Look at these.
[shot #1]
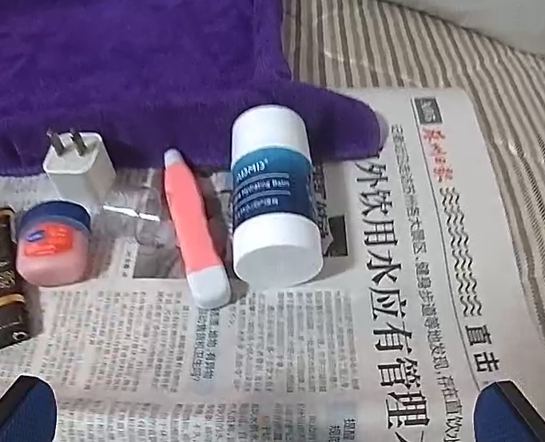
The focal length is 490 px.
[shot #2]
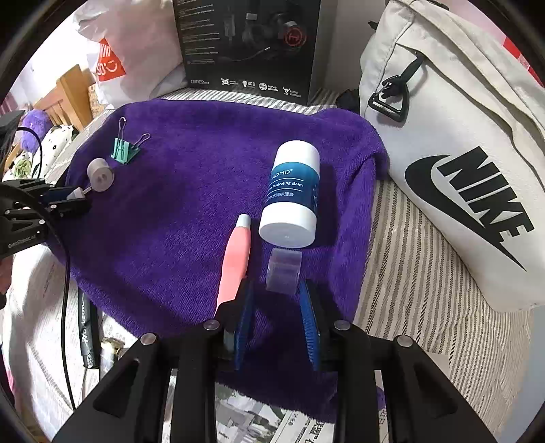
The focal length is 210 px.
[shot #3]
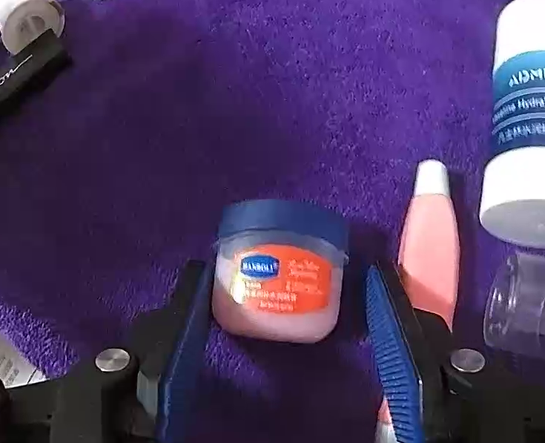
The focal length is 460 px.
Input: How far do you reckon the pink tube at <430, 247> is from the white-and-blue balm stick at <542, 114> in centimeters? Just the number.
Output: 4.7
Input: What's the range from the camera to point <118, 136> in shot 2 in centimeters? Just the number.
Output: 19.0
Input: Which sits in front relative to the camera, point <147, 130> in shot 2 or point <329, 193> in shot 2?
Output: point <329, 193> in shot 2
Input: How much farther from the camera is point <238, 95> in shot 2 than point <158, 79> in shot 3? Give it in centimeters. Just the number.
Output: 9.6
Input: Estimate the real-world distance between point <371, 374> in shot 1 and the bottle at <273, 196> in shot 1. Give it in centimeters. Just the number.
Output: 8.0
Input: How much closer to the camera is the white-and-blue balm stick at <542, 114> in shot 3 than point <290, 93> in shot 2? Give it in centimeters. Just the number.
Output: 13.2
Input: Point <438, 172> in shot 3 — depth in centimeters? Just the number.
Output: 12.7
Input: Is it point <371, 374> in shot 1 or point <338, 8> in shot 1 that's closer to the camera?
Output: point <371, 374> in shot 1
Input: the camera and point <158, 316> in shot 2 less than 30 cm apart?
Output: Yes
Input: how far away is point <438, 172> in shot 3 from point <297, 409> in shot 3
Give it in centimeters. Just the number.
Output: 7.9
